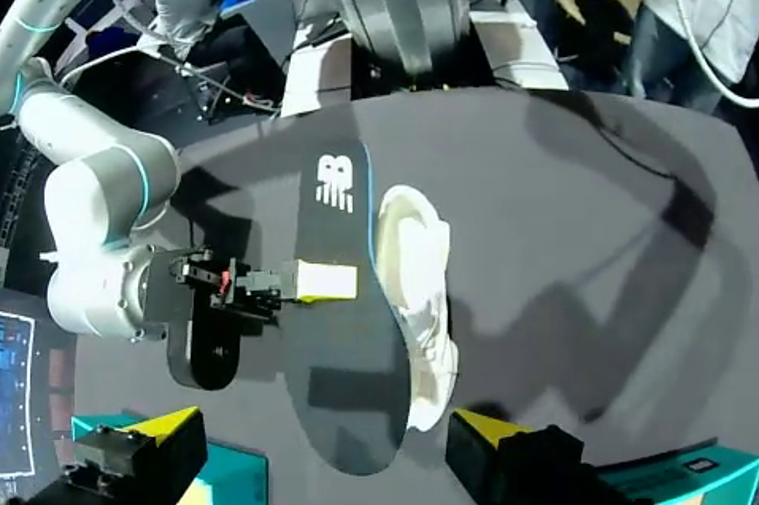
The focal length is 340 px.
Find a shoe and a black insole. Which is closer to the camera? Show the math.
Shoe: at (413, 239), depth: about 39.4 cm
Black insole: at (346, 359), depth: about 22.4 cm
Depths: 22.4 < 39.4
Closer to the camera: black insole
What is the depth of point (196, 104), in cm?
170.2
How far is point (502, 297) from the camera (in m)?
0.409
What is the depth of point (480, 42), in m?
0.715
